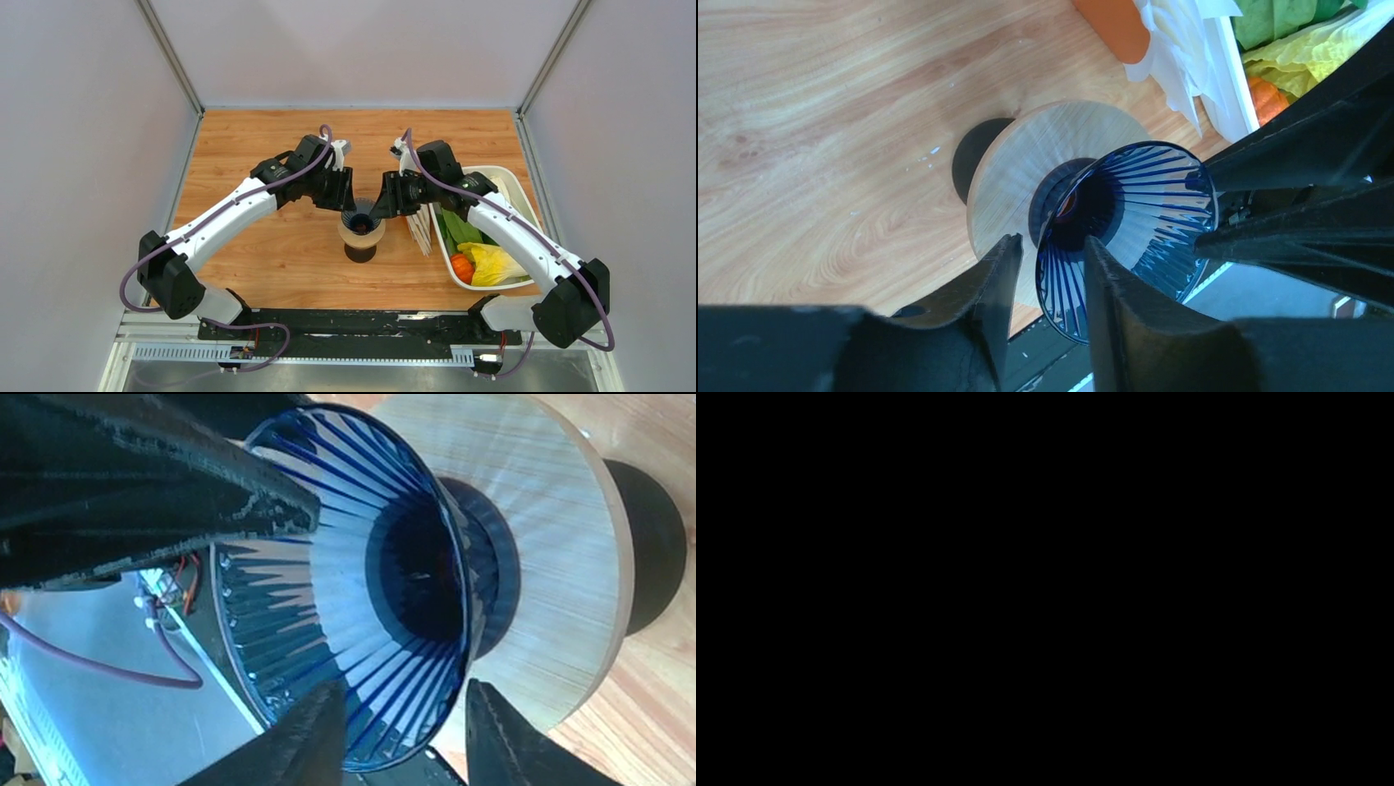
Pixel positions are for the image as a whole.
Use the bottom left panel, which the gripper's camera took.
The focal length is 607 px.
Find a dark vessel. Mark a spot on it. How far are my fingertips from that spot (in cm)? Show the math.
Where the fingertips would meet: pixel (382, 693), depth: about 14.9 cm
Dark vessel: pixel (656, 538), depth: about 27.4 cm
Forward = object depth - fingertip depth = 27.4 - 14.9 = 12.5 cm
Right of the fingertips: about 11.9 cm
Down from the fingertips: about -5.5 cm
Straight-line distance = sqrt(forward^2 + right^2 + down^2) = sqrt(12.5^2 + 11.9^2 + (-5.5)^2) = 18.1 cm
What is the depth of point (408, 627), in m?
0.207
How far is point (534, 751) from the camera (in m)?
0.095
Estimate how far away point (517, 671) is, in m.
0.182
